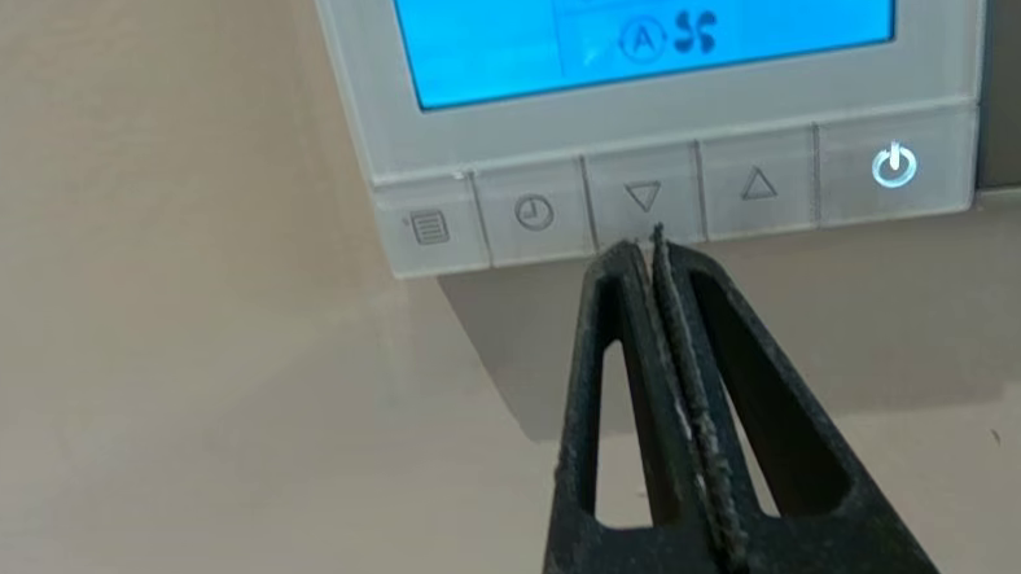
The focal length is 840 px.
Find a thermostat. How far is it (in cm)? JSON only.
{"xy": [652, 31], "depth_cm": 10.7}
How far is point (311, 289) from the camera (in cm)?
14.7
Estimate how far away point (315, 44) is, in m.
0.13
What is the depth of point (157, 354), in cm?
15.5
